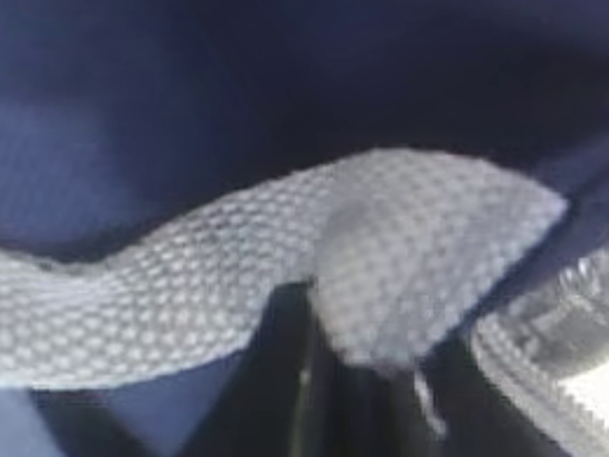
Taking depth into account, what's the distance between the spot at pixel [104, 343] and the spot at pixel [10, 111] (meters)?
0.028 meters.

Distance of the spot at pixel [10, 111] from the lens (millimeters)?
129 millimeters.

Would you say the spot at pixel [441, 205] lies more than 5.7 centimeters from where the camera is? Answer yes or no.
Yes.

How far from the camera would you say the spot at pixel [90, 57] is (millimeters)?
128 millimeters.

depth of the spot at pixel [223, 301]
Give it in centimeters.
12.3 centimeters.

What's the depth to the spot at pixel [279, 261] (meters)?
0.121 meters.

